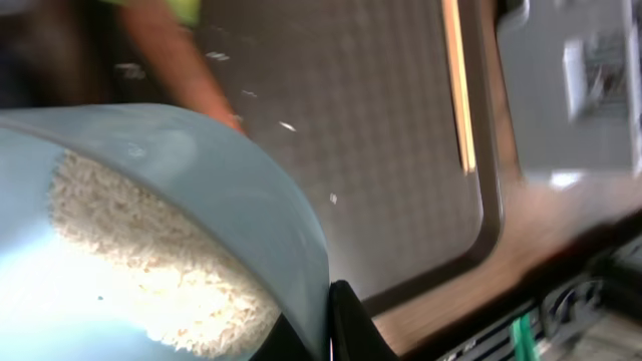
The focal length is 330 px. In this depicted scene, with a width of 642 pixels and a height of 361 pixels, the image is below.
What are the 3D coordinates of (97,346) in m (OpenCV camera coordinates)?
(-0.086, 0.063, 0.122)

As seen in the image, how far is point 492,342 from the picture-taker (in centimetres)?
33.1

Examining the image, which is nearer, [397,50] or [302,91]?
[302,91]

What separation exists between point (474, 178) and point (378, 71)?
0.144m

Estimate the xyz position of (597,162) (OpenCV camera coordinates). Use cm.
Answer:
(23.1, -1.5, 27.2)

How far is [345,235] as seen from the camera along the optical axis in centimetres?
27.7

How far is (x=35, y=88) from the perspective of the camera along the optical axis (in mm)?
192

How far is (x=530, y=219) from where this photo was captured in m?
0.354

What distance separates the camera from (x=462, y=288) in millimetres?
332

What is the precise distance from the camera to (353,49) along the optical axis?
25.8 cm

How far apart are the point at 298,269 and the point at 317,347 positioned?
0.019m

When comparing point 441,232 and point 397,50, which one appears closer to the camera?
point 397,50

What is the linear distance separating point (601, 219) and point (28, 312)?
52.8 cm

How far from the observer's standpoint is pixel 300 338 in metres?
0.061

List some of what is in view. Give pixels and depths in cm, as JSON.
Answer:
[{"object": "white bowl", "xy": [201, 181], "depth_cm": 7.1}]

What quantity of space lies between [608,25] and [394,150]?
6.96 inches

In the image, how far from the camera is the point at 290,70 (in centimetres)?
24.4

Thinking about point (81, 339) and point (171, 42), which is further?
point (171, 42)
